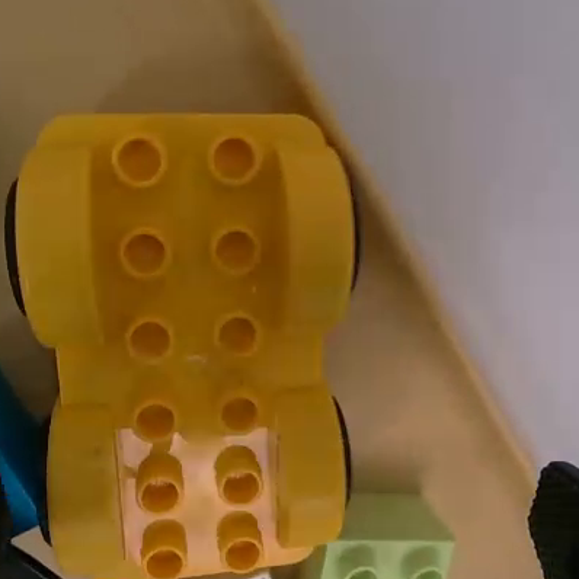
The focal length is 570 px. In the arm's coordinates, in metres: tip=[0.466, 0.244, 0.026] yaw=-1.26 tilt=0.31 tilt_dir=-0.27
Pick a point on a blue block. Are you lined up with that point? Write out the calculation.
Blue block: pixel (5, 441)
Where the gripper would land: (256, 448)
Offset right in the picture ≈ -0.049 m
Offset up in the picture ≈ 0.002 m
Picture right, in the arm's axes = (cos(yaw), sin(yaw)) = (cos(-1.26), sin(-1.26)) = (0.306, -0.952)
Picture up, in the arm's axes = (-sin(yaw), cos(yaw)) = (0.952, 0.306)
Move = offset right × picture right + offset up × picture up = -0.049 × (0.306, -0.952) + 0.002 × (0.952, 0.306) = (-0.013, 0.047) m
Goal = tip + move = (0.466, 0.244) + (-0.013, 0.047) = (0.453, 0.291) m
Distance to move = √((-0.013)² + 0.047²) = 0.049 m
Lined up (within 0.02 m)? 0.049 ≥ 0.02, so no
